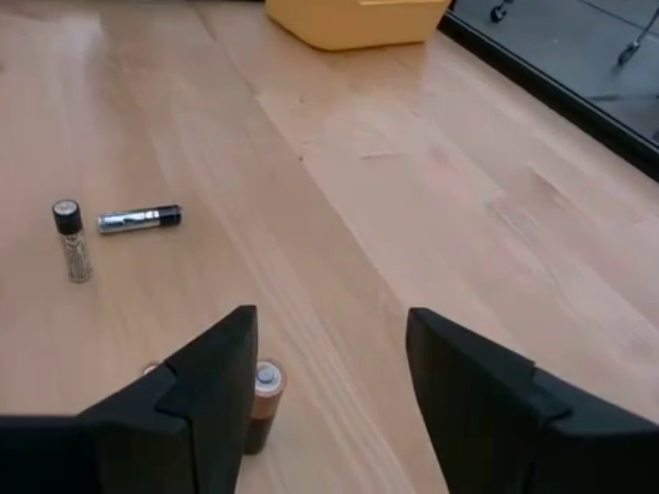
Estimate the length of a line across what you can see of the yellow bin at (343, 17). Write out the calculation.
Real span ~ 18.4 cm
Edge pixels: (271, 17), (440, 17)
Span in pixels = 440 - 271 = 169 px
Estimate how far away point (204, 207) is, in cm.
26.8
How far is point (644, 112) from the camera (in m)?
2.769
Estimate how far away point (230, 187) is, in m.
0.285
